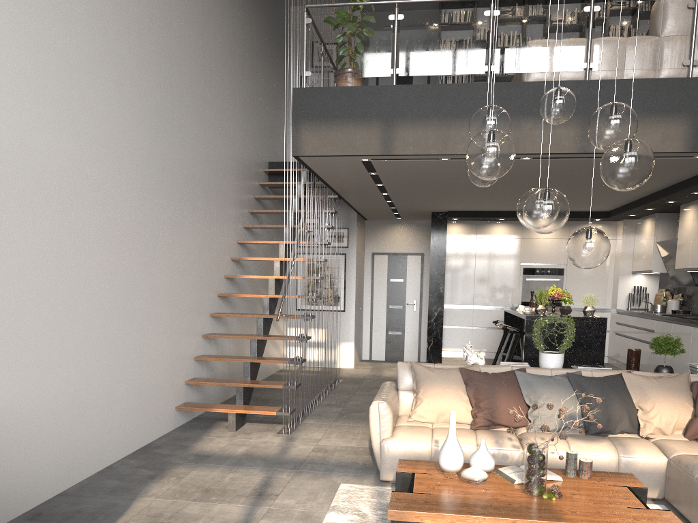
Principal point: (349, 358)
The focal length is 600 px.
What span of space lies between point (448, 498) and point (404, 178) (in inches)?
171

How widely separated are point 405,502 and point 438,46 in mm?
4160

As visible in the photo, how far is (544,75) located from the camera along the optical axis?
5216 millimetres

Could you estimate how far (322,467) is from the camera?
4849 mm

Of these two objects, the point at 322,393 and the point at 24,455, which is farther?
the point at 322,393

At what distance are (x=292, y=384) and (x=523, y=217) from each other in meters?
3.46

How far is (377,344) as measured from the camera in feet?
37.6

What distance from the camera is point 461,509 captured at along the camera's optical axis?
3.06 meters

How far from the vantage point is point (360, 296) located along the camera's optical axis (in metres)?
11.0

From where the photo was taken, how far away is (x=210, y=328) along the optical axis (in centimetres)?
684

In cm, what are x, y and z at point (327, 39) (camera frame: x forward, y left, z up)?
(541, 19, 290)

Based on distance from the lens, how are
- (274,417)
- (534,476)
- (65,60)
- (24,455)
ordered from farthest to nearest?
(274,417), (65,60), (24,455), (534,476)

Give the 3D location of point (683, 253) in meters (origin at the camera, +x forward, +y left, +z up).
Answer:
(7.43, -4.16, 1.31)

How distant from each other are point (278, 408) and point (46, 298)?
2601 mm

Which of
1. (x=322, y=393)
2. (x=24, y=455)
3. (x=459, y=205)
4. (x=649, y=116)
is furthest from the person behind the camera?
(x=459, y=205)

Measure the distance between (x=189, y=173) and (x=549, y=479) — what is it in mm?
4640

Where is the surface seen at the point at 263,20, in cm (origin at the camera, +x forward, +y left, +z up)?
(839, 120, 476)

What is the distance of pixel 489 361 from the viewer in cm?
975

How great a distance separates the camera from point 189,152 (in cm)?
610

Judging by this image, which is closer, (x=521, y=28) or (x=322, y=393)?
(x=521, y=28)

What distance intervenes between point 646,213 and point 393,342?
4.79 meters

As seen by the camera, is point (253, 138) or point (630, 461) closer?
point (630, 461)

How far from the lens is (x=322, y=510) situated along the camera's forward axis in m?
3.94
